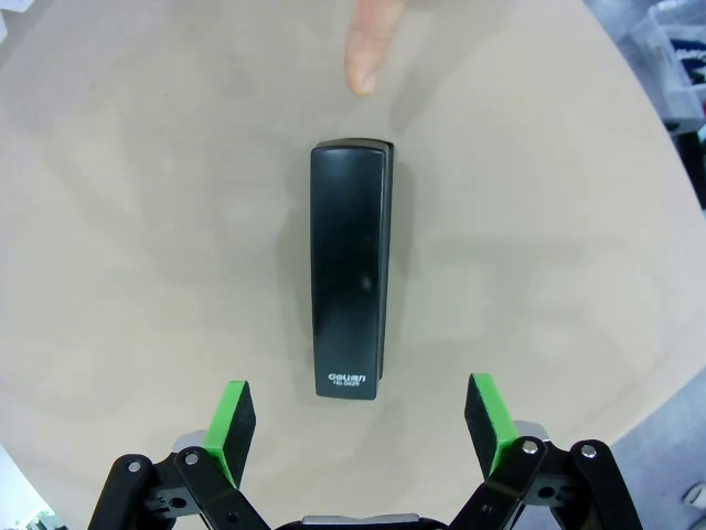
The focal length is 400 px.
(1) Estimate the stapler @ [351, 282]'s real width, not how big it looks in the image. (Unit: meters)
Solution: 0.029 meters wide.
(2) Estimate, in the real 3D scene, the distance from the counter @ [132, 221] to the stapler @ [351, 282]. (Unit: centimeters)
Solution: Around 14.1 centimeters, point to point.
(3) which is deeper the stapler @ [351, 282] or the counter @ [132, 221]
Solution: I think the counter.
